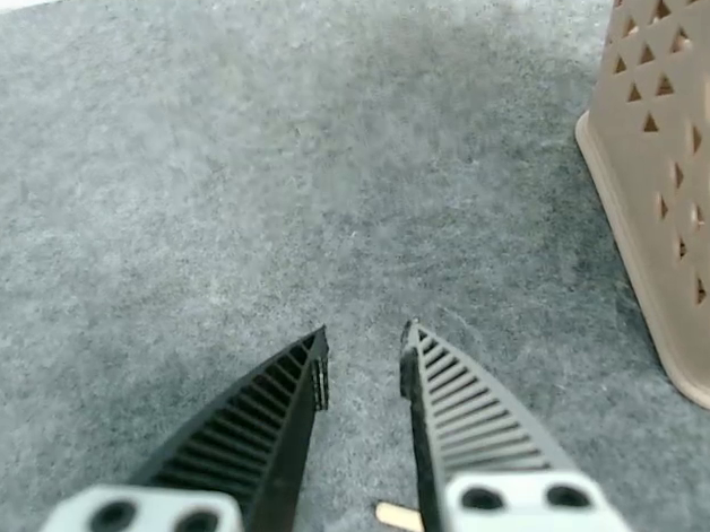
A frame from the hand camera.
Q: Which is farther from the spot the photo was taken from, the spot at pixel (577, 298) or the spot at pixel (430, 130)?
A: The spot at pixel (430, 130).
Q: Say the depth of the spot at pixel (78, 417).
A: 199 millimeters.
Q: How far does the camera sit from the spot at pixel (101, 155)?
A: 281 millimeters.
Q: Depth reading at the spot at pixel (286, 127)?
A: 266 millimeters.
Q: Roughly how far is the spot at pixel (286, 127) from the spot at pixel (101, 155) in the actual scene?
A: 105 millimeters.
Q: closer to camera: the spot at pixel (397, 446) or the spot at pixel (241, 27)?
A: The spot at pixel (397, 446).
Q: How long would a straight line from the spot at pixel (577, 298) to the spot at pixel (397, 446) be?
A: 84 millimeters.
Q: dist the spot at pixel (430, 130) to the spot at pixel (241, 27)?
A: 156 millimeters.
